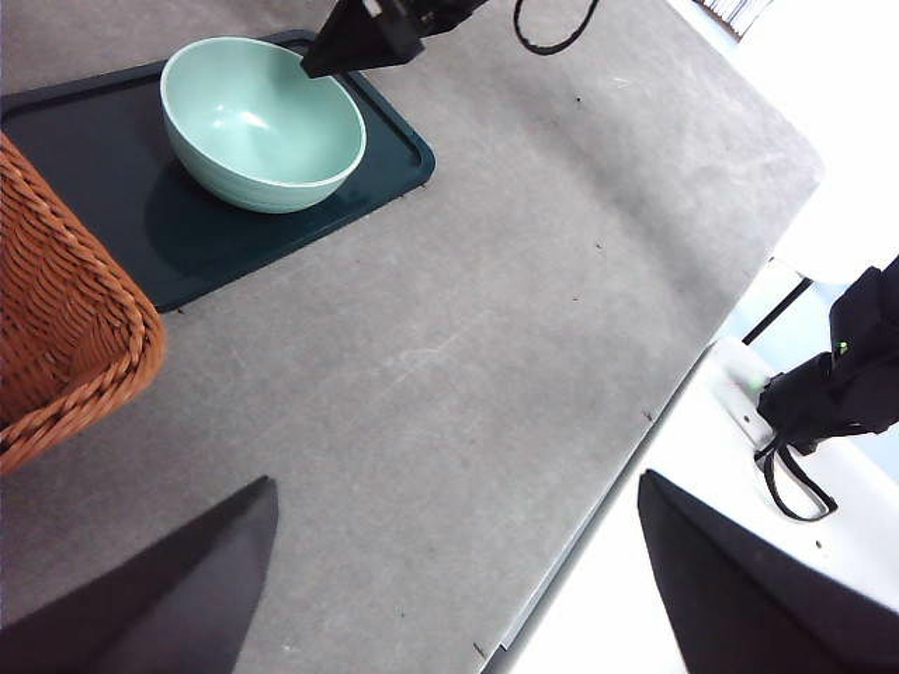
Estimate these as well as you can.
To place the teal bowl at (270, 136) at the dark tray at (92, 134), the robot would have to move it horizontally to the left in the image.
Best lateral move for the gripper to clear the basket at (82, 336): right.
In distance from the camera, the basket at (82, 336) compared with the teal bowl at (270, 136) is closer.
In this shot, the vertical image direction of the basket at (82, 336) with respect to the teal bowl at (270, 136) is down.
